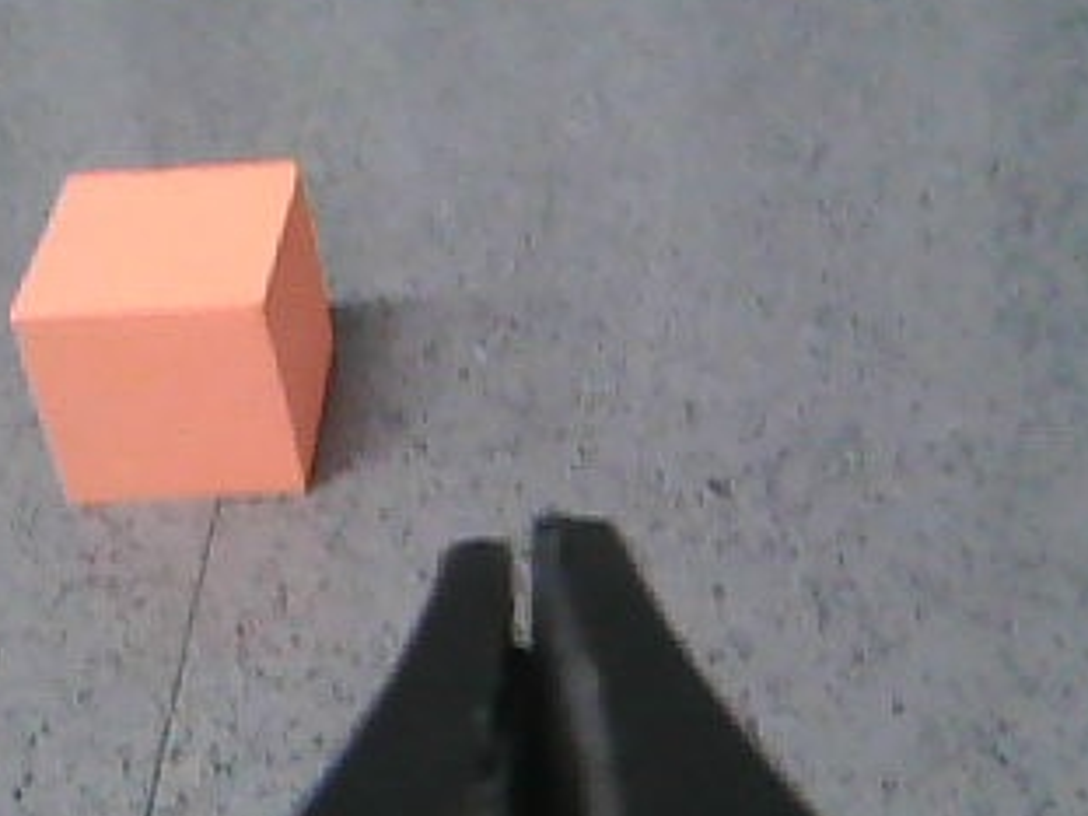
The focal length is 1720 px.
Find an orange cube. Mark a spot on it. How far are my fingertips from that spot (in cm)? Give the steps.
Where the fingertips would meet: pixel (547, 660), depth ~ 11.7 cm
Orange cube: pixel (176, 341), depth ~ 40.0 cm
Ahead = object depth - fingertip depth = 40.0 - 11.7 = 28.3 cm
Right of the fingertips ~ -7.9 cm
Down from the fingertips ~ 0.4 cm
Straight-line distance = sqrt(ahead**2 + right**2 + down**2) = sqrt(28.3**2 + (-7.9)**2 + 0.4**2) = 29.4 cm
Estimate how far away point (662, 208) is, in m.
0.52
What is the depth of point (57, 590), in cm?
40.9
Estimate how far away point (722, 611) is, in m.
0.39
